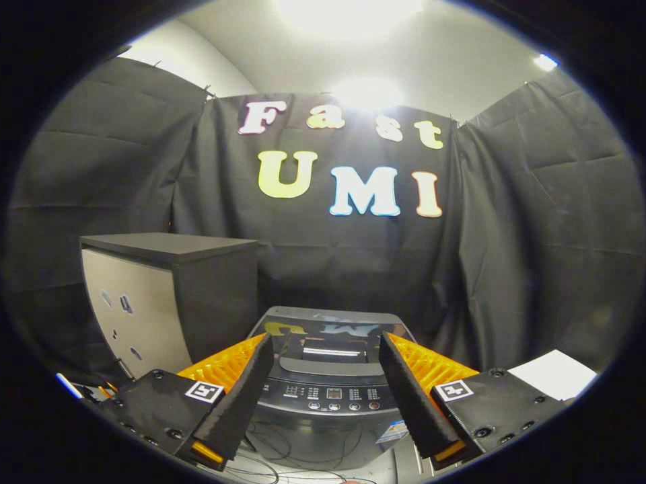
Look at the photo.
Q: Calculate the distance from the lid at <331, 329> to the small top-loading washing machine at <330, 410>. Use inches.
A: In the real scene, the lid at <331, 329> and the small top-loading washing machine at <330, 410> are separated by 10.4 in, point to point.
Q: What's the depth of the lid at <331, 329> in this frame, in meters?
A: The depth of the lid at <331, 329> is 0.492 m.
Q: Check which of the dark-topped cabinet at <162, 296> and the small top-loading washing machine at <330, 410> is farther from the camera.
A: Checking the dark-topped cabinet at <162, 296> against the small top-loading washing machine at <330, 410>, the farther from the camera turns out to be the dark-topped cabinet.
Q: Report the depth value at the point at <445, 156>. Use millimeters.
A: The z-distance from the camera to the point at <445, 156> is 1122 mm.
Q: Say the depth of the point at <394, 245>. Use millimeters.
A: From where the picture was taken, the point at <394, 245> is about 1077 mm away.
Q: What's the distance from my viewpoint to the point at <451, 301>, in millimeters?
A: The point at <451, 301> has a depth from the camera of 1041 mm.
